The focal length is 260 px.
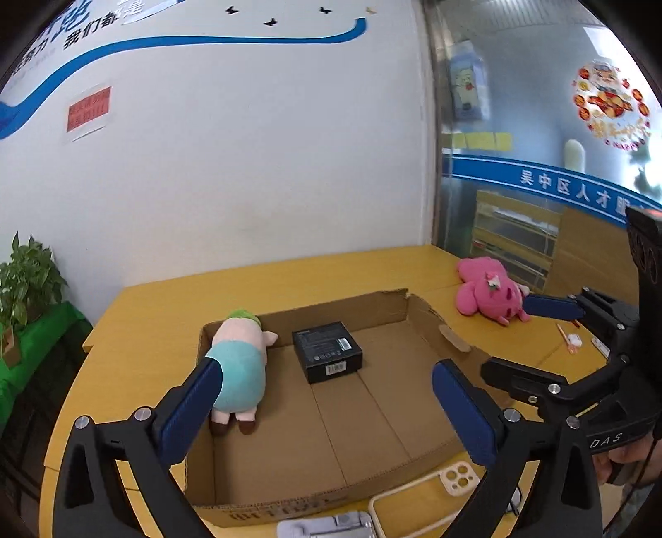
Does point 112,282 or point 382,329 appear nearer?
point 382,329

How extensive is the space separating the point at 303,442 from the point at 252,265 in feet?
2.464

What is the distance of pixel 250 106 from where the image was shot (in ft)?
2.294

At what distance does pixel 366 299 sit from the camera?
0.537 meters

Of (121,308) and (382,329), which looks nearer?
(382,329)

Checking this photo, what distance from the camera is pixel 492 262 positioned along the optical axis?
0.669 metres

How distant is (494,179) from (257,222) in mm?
948

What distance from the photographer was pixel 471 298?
0.604m

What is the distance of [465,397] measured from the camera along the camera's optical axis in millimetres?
78

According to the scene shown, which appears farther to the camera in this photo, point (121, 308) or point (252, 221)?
point (252, 221)

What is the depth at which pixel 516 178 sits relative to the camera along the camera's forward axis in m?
0.690

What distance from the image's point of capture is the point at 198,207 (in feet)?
2.591

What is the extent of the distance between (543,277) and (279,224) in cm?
100.8

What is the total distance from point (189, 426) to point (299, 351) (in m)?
0.359

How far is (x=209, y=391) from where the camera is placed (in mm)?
94

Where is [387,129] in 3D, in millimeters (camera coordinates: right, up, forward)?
(248, 641, 889)

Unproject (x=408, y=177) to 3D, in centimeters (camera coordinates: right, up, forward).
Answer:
(35.9, 47.5, 101.3)

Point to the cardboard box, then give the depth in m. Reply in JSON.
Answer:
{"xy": [418, 308], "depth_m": 0.533}
